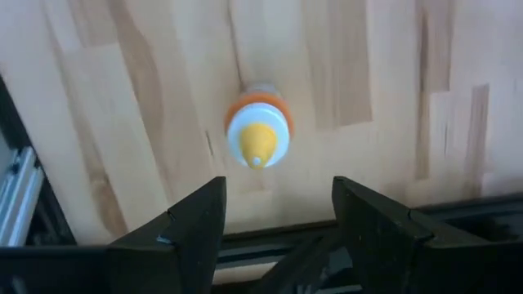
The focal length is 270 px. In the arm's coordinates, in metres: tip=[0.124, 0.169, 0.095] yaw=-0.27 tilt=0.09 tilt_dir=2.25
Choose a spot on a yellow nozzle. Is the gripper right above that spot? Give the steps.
Yellow nozzle: at (258, 139)
Spot straight below the gripper: (284, 129)
Gap right in the picture: about -0.015 m
Gap up in the picture: about 0.012 m, ignoring height (the point only appears below the landing spot because of the viewpoint)
Picture right, in the arm's axes = (cos(yaw), sin(yaw)) = (cos(-0.27), sin(-0.27)) = (0.964, -0.267)
Picture up, in the arm's axes = (-sin(yaw), cos(yaw)) = (0.267, 0.964)
Move = gap right * picture right + gap up * picture up = -0.015 * (0.964, -0.267) + 0.012 * (0.267, 0.964) = (-0.011, 0.016) m
New position = tip + move = (0.124, 0.169) + (-0.011, 0.016) = (0.113, 0.185) m
Length of the move = sqrt((-0.011)^2 + 0.016^2) = 0.019 m
Lined up (within 0.02 m)? 0.019 < 0.02, so yes
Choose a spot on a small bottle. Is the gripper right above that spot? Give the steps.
Small bottle: at (258, 119)
Spot straight below the gripper: (284, 129)
Gap right in the picture: about -0.015 m
Gap up in the picture: about 0.021 m
Picture right, in the arm's axes = (cos(yaw), sin(yaw)) = (cos(-0.27), sin(-0.27)) = (0.964, -0.267)
Picture up, in the arm's axes = (-sin(yaw), cos(yaw)) = (0.267, 0.964)
Move = gap right * picture right + gap up * picture up = -0.015 * (0.964, -0.267) + 0.021 * (0.267, 0.964) = (-0.009, 0.024) m
New position = tip + move = (0.124, 0.169) + (-0.009, 0.024) = (0.115, 0.193) m
Length of the move = sqrt((-0.009)^2 + 0.024^2) = 0.026 m
Lined up (within 0.02 m)? 0.026 >= 0.02, so no
